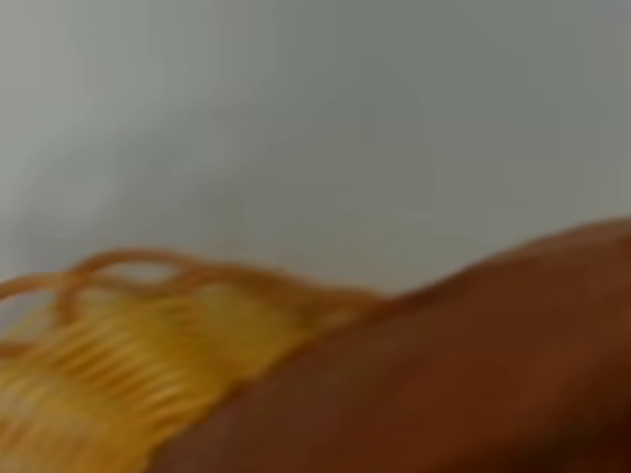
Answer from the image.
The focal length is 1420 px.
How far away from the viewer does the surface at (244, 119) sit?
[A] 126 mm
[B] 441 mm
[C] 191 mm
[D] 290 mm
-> D
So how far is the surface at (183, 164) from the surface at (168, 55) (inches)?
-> 0.9 in.
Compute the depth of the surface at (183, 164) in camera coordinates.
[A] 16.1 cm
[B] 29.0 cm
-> B
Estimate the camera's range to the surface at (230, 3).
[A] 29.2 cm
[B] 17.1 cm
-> A
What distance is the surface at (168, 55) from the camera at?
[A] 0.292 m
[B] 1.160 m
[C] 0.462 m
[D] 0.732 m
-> A
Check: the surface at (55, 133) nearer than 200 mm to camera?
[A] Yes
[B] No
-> B
